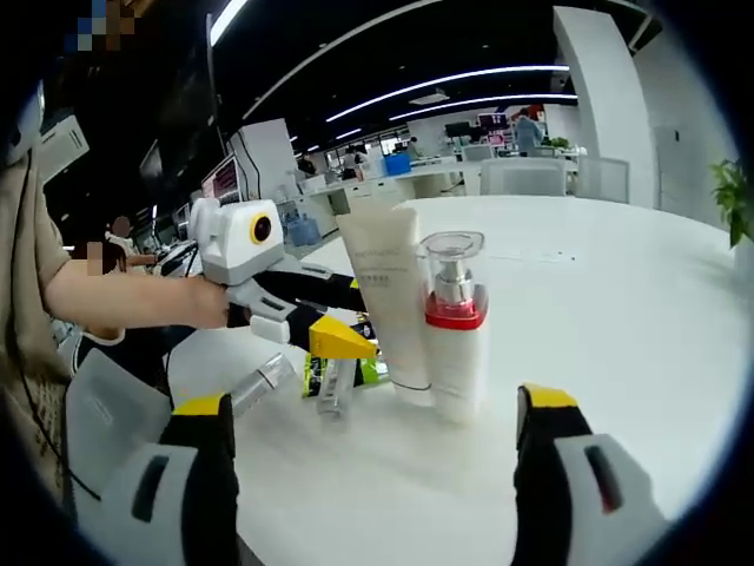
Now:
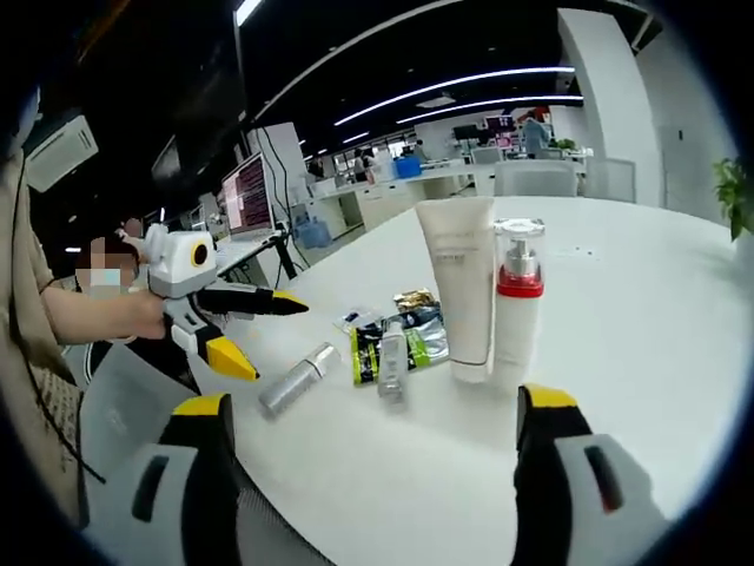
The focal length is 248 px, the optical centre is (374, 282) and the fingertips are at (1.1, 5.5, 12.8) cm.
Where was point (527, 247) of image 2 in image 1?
[460, 268]
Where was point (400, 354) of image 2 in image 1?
[343, 370]
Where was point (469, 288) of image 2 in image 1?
[398, 313]
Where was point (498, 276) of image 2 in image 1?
[427, 303]
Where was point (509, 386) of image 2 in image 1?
[454, 414]
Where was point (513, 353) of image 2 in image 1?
[452, 384]
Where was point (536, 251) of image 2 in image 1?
[473, 273]
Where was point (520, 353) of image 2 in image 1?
[460, 385]
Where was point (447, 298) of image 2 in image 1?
[376, 322]
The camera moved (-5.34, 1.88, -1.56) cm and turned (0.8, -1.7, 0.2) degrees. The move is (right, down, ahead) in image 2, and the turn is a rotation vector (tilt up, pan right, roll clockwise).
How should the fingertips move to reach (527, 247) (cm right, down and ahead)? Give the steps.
Match in image 1: (460, 268)
Lens distortion: too large to triangulate
Depth ≈ 14.6 cm
Right of the camera ≈ 10.6 cm
Down from the camera ≈ -2.4 cm
From the fingertips = (right, down, depth) − fingertips = (10.6, -2.4, 14.6) − (1.1, 5.5, 12.8) = (9.5, -7.9, 1.8) cm
Would closing now pinch that exact spot? no
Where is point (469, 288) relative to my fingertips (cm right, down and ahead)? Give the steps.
Match in image 1: (398, 313)
Lens distortion: too large to triangulate
Depth ≈ 18.6 cm
Right of the camera ≈ 7.6 cm
Down from the camera ≈ 0.5 cm
From the fingertips = (right, down, depth) − fingertips = (7.6, 0.5, 18.6) − (1.1, 5.5, 12.8) = (6.5, -5.0, 5.8) cm
Would closing now pinch that exact spot? no
